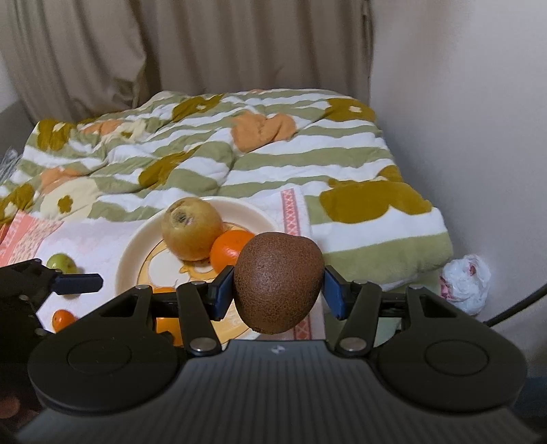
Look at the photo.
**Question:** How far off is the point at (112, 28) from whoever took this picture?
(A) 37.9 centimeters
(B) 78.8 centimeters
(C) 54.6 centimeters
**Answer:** B

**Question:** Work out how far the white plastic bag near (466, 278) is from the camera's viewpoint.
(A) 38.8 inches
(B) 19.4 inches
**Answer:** B

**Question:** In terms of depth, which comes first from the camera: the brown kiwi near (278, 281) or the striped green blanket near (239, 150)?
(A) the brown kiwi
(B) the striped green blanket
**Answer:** A

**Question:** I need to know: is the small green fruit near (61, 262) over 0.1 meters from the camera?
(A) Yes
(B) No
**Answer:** A

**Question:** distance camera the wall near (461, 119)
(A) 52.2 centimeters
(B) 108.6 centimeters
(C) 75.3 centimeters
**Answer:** A

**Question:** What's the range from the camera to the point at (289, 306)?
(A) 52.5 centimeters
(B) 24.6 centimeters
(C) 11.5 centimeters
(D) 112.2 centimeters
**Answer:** C

